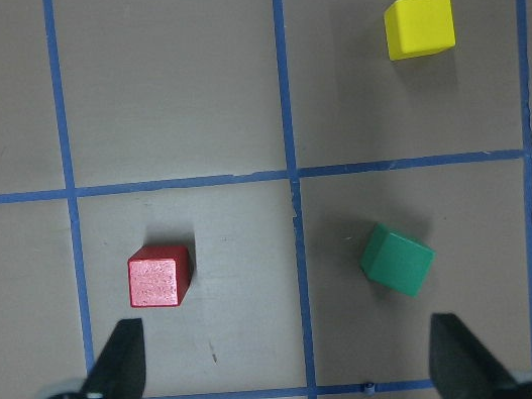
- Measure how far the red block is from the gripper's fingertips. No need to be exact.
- 31 cm
